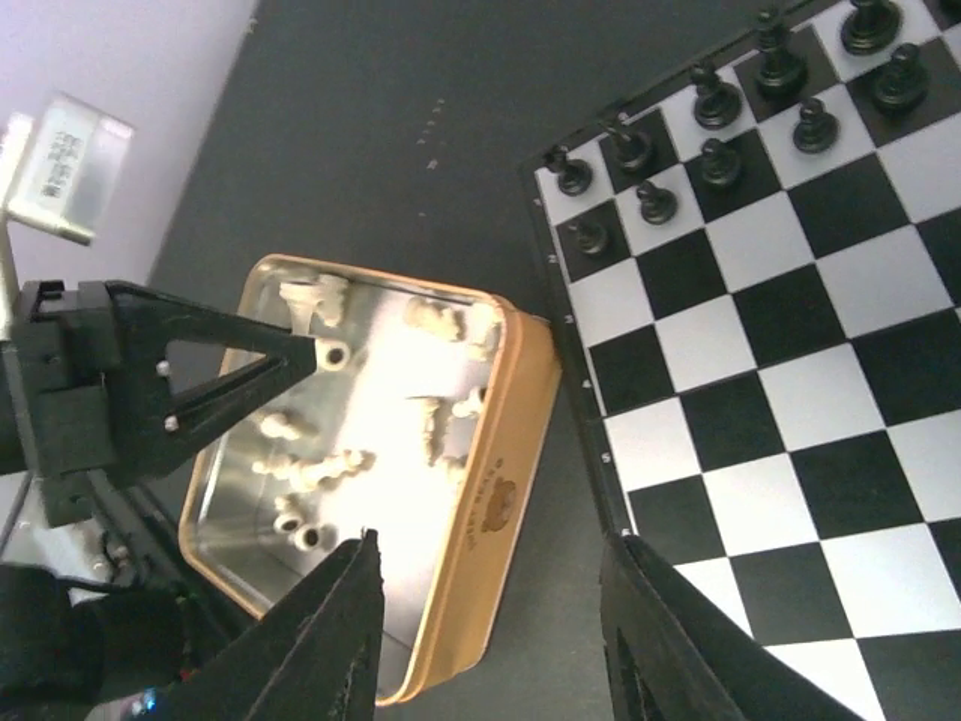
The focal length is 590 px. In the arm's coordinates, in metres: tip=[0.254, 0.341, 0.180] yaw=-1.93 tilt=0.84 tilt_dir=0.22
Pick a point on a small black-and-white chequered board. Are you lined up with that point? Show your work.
Small black-and-white chequered board: at (759, 344)
Spot straight below the gripper: (701, 524)
Error right in the picture ≈ 0.026 m
Error up in the picture ≈ 0.066 m
Picture right, in the arm's axes = (cos(yaw), sin(yaw)) = (cos(-1.93), sin(-1.93)) = (-0.352, -0.936)
Picture up, in the arm's axes = (-sin(yaw), cos(yaw)) = (0.936, -0.352)
Move = error right × picture right + error up × picture up = 0.026 × (-0.352, -0.936) + 0.066 × (0.936, -0.352) = (0.053, -0.048) m
New position = tip + move = (0.254, 0.341) + (0.053, -0.048) = (0.307, 0.293) m
Length of the move = √(0.053² + (-0.048)²) = 0.072 m
Lined up (within 0.02 m)? 0.072 ≥ 0.02, so no
